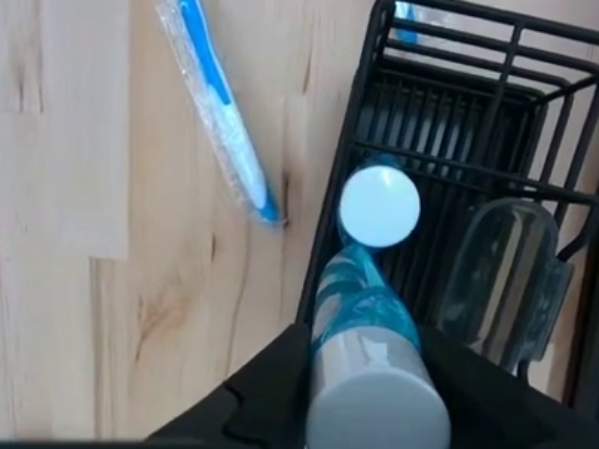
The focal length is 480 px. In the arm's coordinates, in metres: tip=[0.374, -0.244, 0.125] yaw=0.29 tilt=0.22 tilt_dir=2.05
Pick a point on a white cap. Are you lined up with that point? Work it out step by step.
White cap: pixel (376, 417)
Going straight down, the gripper lands at: (362, 343)
Gap right in the image ≈ 0.001 m
Gap up in the image ≈ 0.000 m
Image right, in the arm's axes = (cos(yaw), sin(yaw)) = (cos(0.29), sin(0.29)) = (0.958, 0.286)
Image up, in the arm's axes = (-sin(yaw), cos(yaw)) = (-0.286, 0.958)
Move = gap right × image right + gap up × image up = 0.001 × (0.958, 0.286) + 0.000 × (-0.286, 0.958) = (0.001, 0.000) m
New position = tip + move = (0.374, -0.244) + (0.001, 0.000) = (0.375, -0.244) m
Length of the move = √(0.001² + 0.000²) = 0.001 m
Lined up (within 0.02 m)? 0.001 < 0.02, so yes
